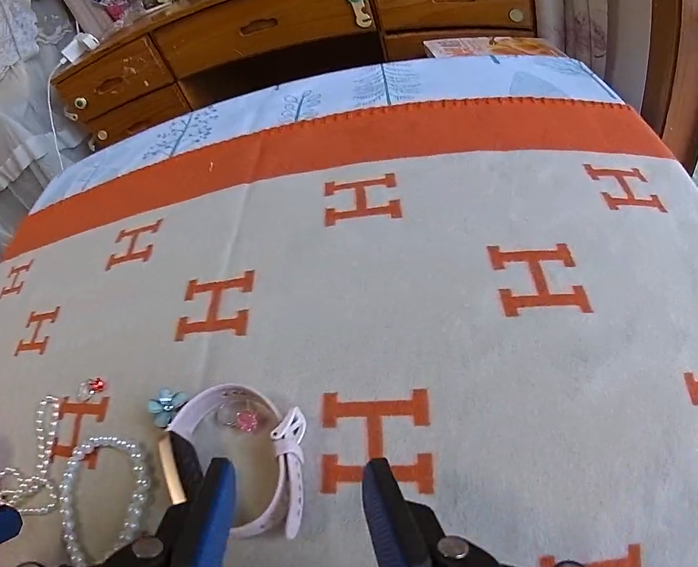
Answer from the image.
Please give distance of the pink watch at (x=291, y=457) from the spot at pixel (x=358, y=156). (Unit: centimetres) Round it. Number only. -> 21
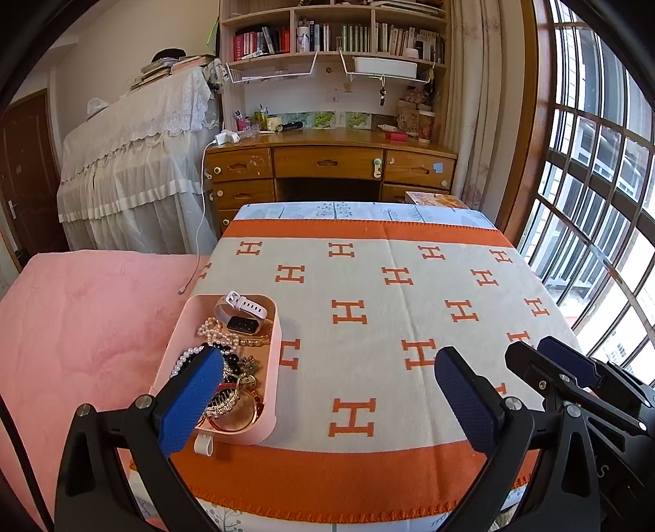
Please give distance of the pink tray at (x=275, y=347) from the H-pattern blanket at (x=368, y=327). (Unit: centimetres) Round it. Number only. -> 13
